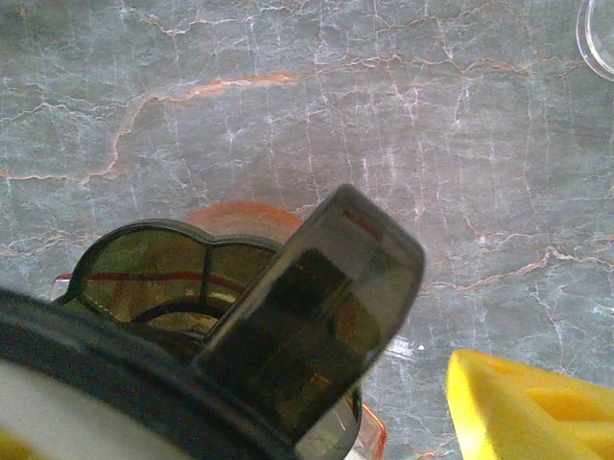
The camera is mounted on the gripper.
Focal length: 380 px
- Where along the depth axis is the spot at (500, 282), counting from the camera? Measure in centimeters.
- Roughly 19.0 cm
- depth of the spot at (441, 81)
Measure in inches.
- Roughly 7.0 in
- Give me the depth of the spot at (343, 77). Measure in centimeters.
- Roughly 18.0 cm
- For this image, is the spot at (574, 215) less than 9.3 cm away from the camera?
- No
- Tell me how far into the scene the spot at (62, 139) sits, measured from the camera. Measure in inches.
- Roughly 7.6 in
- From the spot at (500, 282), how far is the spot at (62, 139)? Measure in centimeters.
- Roughly 23.6 cm
